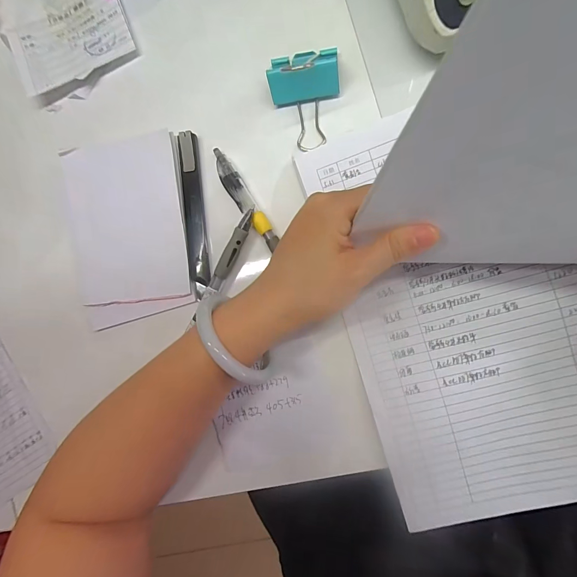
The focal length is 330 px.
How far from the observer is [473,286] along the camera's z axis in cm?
23.3

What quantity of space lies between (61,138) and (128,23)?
0.363 feet

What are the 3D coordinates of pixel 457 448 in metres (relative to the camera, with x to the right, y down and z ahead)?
(0.118, 0.112, 0.234)

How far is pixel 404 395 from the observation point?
23.8cm

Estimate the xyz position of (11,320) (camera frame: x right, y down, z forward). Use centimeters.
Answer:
(-24.9, 2.9, 30.0)

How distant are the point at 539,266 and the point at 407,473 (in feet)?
0.557

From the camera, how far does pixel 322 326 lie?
24.9cm

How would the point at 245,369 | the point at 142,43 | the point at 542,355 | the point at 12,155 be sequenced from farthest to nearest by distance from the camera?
the point at 12,155 > the point at 142,43 > the point at 542,355 > the point at 245,369

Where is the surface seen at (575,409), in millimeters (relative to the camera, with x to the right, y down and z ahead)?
(193, 81, 224)

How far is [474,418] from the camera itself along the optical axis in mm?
231

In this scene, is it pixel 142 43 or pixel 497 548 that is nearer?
pixel 497 548

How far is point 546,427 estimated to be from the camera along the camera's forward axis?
0.750ft

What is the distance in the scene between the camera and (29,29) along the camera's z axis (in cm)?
28.7

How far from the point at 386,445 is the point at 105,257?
0.890ft

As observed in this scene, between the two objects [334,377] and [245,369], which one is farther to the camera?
[334,377]

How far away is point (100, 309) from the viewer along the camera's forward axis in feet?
0.915

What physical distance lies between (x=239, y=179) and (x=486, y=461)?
27.2cm

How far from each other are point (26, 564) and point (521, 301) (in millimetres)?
346

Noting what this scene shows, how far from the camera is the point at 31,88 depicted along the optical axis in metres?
0.281

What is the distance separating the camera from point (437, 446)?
0.767 feet

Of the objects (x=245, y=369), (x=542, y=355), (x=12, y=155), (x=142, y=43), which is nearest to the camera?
(x=245, y=369)

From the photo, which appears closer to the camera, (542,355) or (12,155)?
(542,355)

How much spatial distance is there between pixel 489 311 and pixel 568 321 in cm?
4.9
